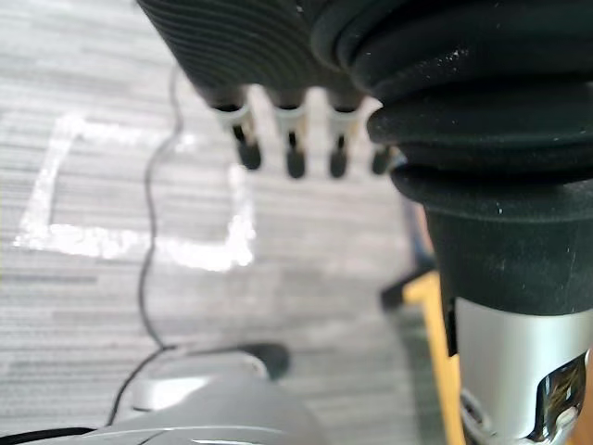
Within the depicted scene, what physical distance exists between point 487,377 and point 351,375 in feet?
1.639

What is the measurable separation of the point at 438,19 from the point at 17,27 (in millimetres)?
1022

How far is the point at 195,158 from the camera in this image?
2.009 ft

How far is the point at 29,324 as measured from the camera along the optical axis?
1.396ft

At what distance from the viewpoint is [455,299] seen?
0.070 metres

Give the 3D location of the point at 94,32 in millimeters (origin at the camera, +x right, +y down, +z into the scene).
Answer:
(-526, -492, 685)

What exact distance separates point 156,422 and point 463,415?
0.413ft

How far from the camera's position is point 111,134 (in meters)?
0.587

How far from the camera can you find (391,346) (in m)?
0.549

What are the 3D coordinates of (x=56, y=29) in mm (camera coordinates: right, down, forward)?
(-605, -489, 661)

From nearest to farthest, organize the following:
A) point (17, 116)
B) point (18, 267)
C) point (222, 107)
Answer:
point (222, 107) < point (18, 267) < point (17, 116)

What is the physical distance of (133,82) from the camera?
0.656 meters

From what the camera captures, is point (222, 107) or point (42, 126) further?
point (42, 126)

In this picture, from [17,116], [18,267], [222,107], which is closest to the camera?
[222,107]

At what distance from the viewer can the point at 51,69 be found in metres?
0.614

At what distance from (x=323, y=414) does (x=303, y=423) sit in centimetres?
38.4

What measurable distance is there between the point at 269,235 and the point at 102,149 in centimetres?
38.0

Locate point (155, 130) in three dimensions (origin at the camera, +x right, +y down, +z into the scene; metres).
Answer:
(-0.333, -0.224, 0.616)

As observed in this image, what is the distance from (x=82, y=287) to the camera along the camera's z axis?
1.518 ft

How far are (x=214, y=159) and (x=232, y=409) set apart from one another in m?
0.566

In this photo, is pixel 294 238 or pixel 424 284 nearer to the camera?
pixel 424 284

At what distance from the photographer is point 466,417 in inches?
2.94

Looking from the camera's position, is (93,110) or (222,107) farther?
(93,110)
